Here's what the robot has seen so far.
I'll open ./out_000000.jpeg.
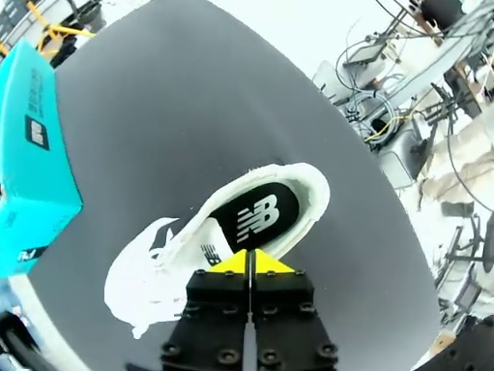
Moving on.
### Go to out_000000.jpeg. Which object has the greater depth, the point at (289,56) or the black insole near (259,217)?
the point at (289,56)

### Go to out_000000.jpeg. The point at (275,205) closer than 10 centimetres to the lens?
no

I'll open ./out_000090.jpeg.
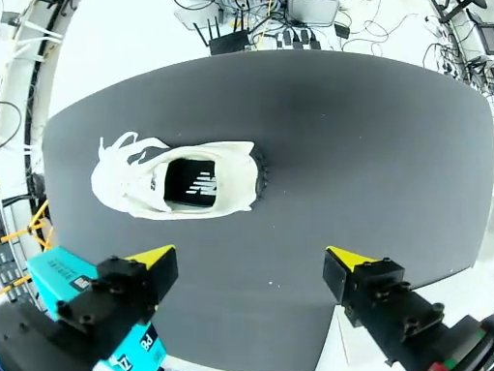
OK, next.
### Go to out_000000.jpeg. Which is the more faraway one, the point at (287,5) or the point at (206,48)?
the point at (287,5)

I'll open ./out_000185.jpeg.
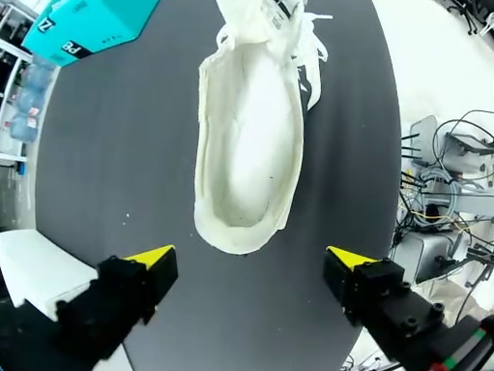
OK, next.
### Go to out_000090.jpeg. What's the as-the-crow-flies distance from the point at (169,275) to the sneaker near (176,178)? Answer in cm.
16.5 centimetres

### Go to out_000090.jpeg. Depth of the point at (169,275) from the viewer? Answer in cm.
9.5 centimetres

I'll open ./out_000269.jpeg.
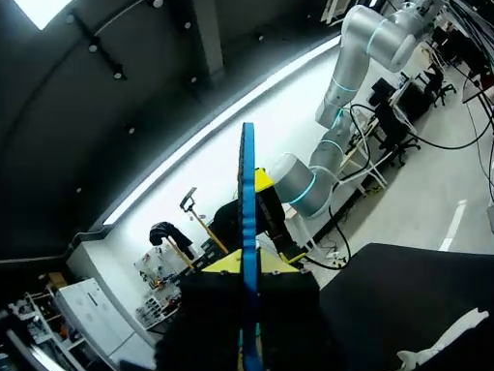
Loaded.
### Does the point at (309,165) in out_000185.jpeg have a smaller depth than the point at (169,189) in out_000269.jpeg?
yes

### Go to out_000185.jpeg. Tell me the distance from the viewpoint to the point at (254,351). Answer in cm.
22.6 centimetres

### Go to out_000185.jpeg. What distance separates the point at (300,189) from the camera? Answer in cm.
21.9 centimetres

